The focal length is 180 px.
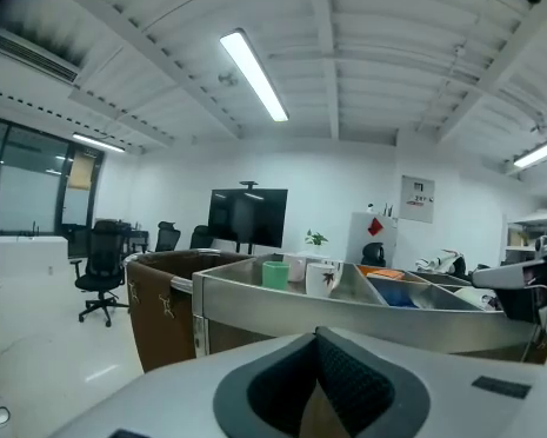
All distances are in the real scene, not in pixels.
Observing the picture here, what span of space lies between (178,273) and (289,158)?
2.469m

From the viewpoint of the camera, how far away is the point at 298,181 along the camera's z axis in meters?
2.630

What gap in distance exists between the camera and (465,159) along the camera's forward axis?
67.48 inches

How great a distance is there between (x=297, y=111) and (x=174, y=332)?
2.763 metres

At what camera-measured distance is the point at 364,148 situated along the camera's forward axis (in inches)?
91.58

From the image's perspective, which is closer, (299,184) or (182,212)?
(299,184)

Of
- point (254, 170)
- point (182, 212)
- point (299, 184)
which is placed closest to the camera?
point (299, 184)

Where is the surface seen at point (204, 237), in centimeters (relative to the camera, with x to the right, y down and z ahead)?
(-117.6, 28.7, 299.4)

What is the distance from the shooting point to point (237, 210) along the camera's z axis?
2431mm

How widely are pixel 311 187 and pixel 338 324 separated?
8.015 ft

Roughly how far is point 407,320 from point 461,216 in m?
2.875

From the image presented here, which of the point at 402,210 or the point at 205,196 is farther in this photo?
the point at 205,196

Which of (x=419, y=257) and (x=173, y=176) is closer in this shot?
(x=419, y=257)

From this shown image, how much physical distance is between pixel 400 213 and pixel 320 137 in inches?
65.05

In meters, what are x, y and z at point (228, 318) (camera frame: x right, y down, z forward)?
(-0.084, 0.168, 0.281)

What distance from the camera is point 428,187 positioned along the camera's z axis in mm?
1767

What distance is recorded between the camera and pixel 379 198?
2142 mm

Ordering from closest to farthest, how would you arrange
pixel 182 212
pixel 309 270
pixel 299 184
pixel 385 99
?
pixel 309 270
pixel 385 99
pixel 299 184
pixel 182 212

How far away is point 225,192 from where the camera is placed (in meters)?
2.564

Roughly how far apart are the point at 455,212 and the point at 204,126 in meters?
4.283

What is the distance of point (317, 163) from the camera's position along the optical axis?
8.404ft

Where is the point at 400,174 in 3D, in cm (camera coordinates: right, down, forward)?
(161.6, -63.6, 192.9)

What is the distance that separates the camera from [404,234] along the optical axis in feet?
5.994
